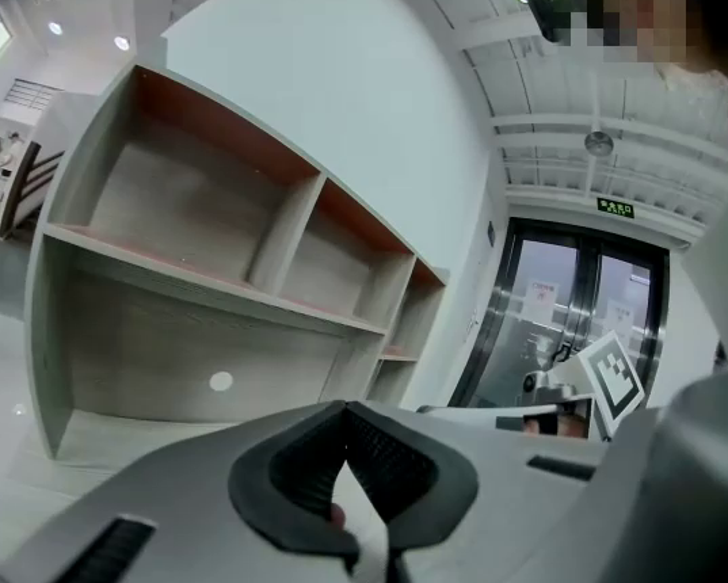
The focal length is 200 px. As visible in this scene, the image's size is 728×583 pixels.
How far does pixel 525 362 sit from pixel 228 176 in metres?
2.60

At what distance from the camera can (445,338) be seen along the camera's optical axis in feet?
4.24

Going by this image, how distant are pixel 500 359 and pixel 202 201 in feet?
8.42

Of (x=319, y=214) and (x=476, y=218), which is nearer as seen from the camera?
(x=319, y=214)

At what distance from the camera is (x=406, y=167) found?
62.4 centimetres

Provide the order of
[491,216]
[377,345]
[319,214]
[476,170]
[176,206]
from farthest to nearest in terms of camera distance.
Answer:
[491,216] > [476,170] > [377,345] > [319,214] > [176,206]

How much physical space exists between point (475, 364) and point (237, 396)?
234.0 centimetres

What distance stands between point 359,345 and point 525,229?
2483 millimetres

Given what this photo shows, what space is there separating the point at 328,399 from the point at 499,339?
2135 mm

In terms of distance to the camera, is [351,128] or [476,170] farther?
[476,170]

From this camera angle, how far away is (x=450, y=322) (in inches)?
51.11

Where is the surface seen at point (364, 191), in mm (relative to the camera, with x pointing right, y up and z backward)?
(3, 268, -523)

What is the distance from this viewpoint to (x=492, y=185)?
1.48 meters

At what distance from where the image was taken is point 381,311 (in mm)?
529

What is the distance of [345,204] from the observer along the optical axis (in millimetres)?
378

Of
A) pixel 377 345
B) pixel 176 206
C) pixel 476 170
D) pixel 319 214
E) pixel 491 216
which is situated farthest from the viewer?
pixel 491 216

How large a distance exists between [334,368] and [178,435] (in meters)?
0.43

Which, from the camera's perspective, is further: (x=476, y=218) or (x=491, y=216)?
(x=491, y=216)

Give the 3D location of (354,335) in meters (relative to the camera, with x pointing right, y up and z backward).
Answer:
(-0.026, -0.123, -0.560)

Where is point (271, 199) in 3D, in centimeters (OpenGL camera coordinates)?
(-17.7, 18.3, -36.1)

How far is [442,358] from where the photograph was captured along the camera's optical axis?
4.564ft

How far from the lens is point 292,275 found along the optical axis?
431 millimetres

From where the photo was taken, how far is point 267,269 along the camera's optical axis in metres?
0.31
